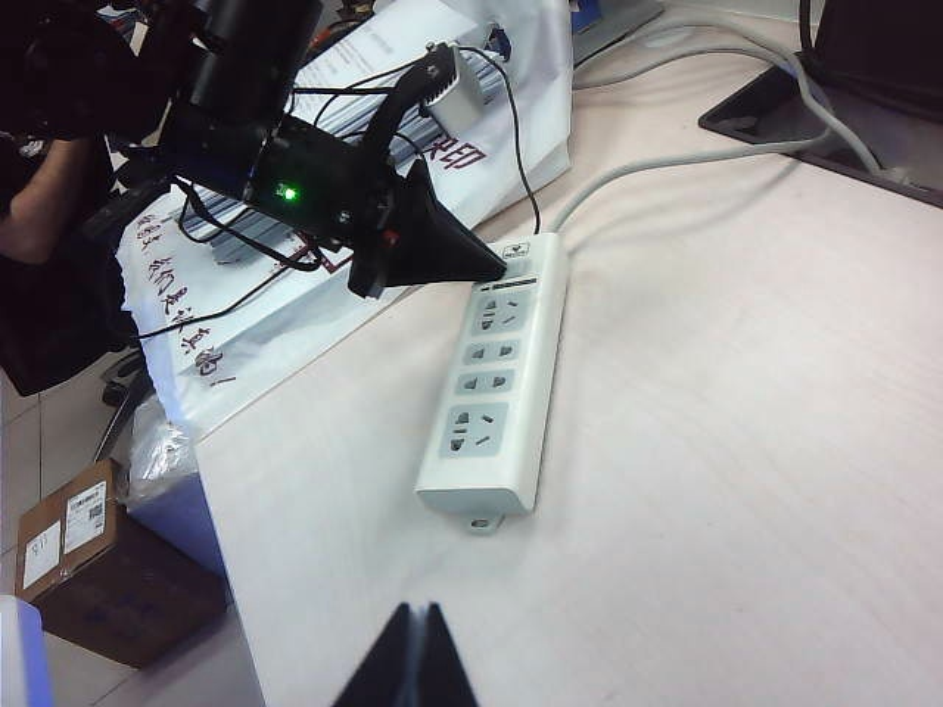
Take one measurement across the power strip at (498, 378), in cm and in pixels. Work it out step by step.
Actual span ≈ 6.0 cm
Endpoints: (450, 366), (550, 391)
Span in pixels = √((550 - 450)² + (391 - 366)²) = 103 px
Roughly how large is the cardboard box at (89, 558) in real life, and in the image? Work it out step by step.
Actual span ≈ 36.8 cm
Endpoints: (39, 504), (171, 647)
Span in pixels = √((171 - 39)² + (647 - 504)²) = 195 px
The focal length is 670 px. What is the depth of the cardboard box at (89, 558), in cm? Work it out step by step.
Distance = focal length · actual span / span in pixels = 670 · 36.8 / 195 = 126.4 cm
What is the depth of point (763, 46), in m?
0.561
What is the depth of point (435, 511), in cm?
37.0
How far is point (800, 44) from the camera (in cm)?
51.9
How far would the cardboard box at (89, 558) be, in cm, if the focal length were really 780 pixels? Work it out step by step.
Distance = focal length · actual span / span in pixels = 780 · 36.8 / 195 = 147.2 cm
